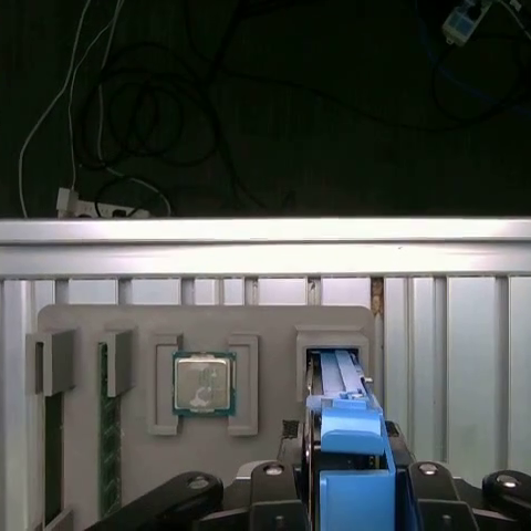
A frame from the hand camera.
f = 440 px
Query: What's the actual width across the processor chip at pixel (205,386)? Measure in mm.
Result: 36 mm wide.
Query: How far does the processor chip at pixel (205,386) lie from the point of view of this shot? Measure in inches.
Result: I'd say 10.0 in.
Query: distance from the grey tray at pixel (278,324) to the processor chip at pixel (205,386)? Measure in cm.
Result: Around 5.6 cm.
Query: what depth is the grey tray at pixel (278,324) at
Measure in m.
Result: That's 0.267 m.
